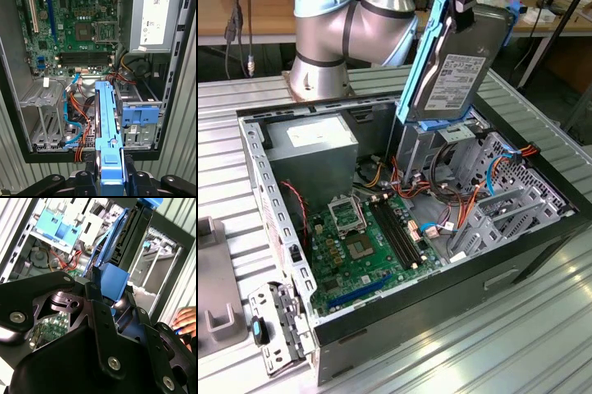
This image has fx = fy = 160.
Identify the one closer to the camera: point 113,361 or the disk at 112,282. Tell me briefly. Should be point 113,361.
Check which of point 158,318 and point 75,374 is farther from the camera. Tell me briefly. Probably point 158,318.
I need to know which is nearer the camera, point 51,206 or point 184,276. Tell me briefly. Point 51,206 is closer.
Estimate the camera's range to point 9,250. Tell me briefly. It's 306mm away.
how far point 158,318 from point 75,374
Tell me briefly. That's roughly 360mm.
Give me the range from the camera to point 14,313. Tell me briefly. The camera is 67mm from point 14,313.
